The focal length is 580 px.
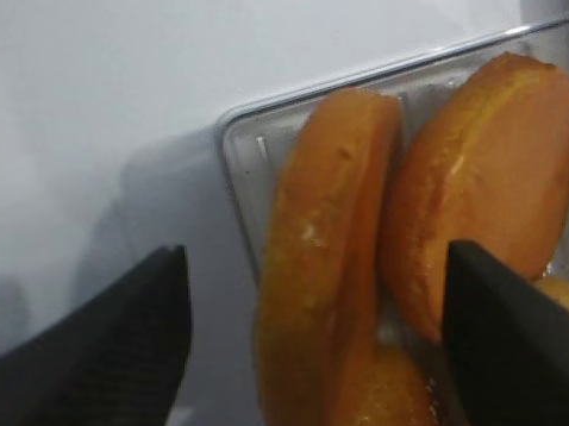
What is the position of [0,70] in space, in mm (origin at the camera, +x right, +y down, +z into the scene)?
(-93, -47, 194)

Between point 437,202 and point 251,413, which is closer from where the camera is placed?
point 437,202

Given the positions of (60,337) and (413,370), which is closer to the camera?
(60,337)

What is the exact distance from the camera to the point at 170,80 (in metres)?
0.203

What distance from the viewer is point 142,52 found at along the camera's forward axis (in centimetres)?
19.9

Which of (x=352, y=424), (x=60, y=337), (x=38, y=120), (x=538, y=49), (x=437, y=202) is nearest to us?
(x=60, y=337)

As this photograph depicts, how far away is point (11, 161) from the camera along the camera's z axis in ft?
0.659

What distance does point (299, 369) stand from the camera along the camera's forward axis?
12.8cm

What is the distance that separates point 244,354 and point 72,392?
16.4 centimetres

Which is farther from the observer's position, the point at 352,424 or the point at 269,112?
the point at 269,112

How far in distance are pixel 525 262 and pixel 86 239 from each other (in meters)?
0.152

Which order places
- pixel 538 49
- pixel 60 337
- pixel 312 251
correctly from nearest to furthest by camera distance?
1. pixel 60 337
2. pixel 312 251
3. pixel 538 49

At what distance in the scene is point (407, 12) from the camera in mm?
210

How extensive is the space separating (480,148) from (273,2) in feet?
0.305

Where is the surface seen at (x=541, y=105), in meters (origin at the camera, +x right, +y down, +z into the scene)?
(0.076, -0.032, 0.169)

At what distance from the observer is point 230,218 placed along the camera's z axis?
0.216m

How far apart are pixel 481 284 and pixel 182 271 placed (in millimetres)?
56

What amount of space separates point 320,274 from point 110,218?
0.368 feet

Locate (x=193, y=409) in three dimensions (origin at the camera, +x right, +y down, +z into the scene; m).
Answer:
(-0.034, 0.075, 0.231)

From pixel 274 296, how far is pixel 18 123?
12.4 cm

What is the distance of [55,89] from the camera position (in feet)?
0.649

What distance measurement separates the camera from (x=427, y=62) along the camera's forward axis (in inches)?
8.40

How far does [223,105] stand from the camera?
0.207m
